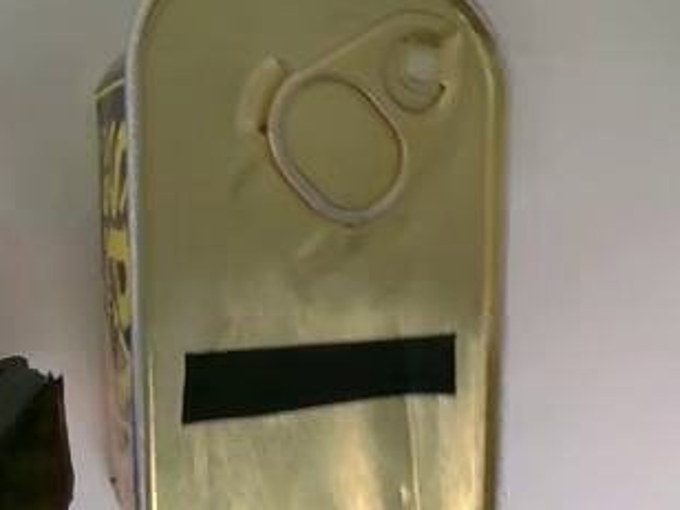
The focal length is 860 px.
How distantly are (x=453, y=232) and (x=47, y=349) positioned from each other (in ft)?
0.253

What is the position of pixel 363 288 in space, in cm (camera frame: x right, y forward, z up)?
(0.3, 11.6, -0.5)

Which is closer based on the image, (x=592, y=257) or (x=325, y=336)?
(x=325, y=336)

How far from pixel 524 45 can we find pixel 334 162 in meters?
0.087

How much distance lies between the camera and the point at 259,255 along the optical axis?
110mm

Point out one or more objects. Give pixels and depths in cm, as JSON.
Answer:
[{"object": "gold tin", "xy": [316, 285], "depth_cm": 11.3}]

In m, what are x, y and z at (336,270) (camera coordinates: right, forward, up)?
(0.000, 0.114, -0.002)

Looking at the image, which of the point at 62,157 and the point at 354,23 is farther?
the point at 62,157

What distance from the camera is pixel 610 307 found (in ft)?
0.645

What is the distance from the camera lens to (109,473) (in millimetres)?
159

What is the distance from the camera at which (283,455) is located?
0.114m

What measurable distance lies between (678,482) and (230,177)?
6.20 inches

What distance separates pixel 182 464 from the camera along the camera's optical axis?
110mm

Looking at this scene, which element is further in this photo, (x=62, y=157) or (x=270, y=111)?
(x=62, y=157)

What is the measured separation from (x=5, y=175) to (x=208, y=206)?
5.8cm

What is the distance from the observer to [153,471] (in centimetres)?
10.9

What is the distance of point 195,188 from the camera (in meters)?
0.107

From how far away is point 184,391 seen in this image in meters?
0.109
